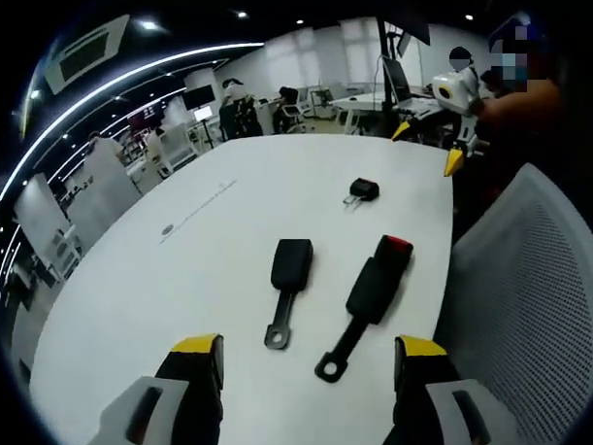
Can you tell how far point 333,176 is from the camera? A rough figure will do. 503 mm
Let me know the depth of point 226,361. A rough figure will do. 203 mm
Report the depth difference of point 376,178 with respect to point 214,369. A rough figure will do. 391 mm
